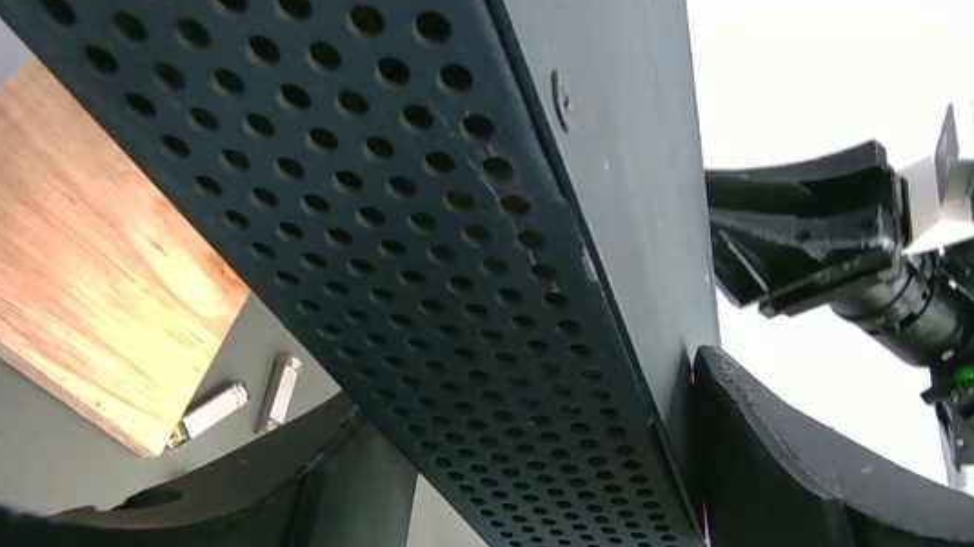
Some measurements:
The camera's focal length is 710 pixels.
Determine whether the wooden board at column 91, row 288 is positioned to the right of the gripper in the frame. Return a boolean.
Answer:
False
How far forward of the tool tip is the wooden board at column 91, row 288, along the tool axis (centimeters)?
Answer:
Approximately 13.4 cm.
